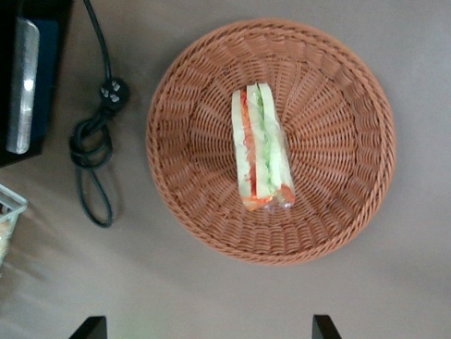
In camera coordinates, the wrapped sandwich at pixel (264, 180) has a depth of 358 millimetres.
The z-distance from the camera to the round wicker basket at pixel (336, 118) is 434 millimetres.
